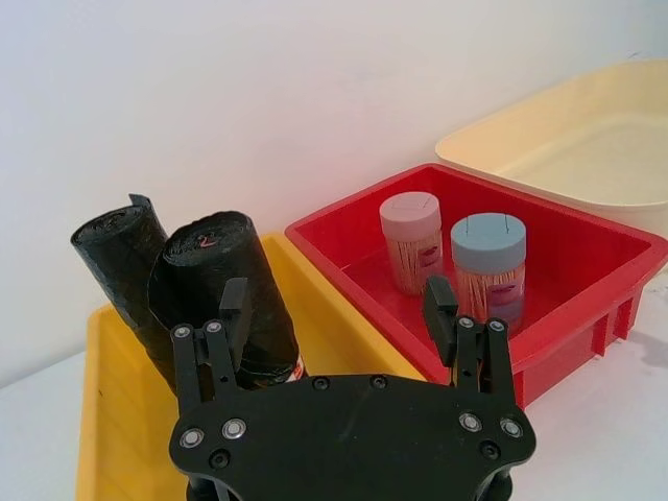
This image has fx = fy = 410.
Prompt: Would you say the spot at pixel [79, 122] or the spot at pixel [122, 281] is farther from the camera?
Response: The spot at pixel [79, 122], it's more distant.

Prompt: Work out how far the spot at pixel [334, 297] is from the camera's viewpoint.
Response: Approximately 28.6 cm.

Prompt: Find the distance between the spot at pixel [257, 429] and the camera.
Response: Roughly 9.9 cm from the viewpoint.

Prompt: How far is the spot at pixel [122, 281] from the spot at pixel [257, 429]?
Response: Best guess: 18.0 cm.

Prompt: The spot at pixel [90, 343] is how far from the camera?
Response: Roughly 31.2 cm.

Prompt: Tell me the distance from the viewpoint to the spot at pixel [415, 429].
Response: Approximately 9.9 cm.

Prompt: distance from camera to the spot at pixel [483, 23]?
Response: About 48.6 cm.

